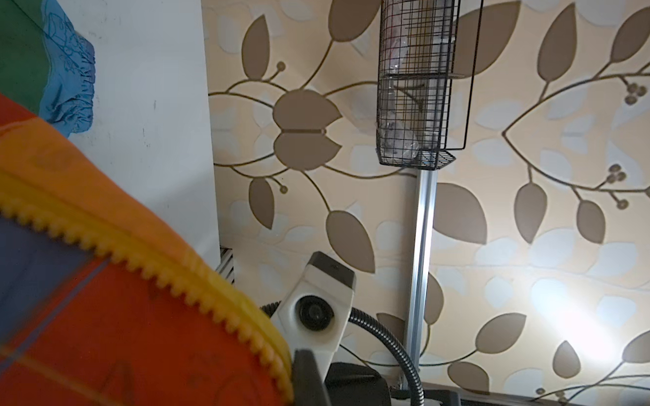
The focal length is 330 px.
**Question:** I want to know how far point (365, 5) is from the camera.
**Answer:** 57.3 centimeters

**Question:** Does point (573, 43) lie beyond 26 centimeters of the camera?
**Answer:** yes

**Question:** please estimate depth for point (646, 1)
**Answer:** 54.4 centimeters

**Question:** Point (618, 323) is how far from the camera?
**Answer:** 70.5 centimeters

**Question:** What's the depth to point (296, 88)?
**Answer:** 62.7 centimeters

